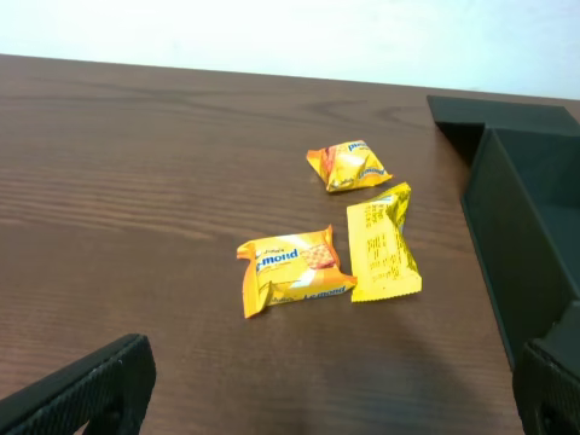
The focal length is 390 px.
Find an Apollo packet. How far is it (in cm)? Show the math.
Location: (293, 272)
Opposite edges: (244, 280), (337, 256)
Size in the image = √((337 − 244)² + (280 − 256)²) = 96 px
Actual size ≈ 6.9 cm
Distance = focal length × actual size / size in the image = 390 × 6.9 / 96 = 28.0 cm
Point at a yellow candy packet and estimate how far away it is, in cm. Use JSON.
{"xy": [386, 272], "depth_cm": 27.9}
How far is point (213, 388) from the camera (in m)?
0.23
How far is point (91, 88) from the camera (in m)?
0.53
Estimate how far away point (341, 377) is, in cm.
24.5
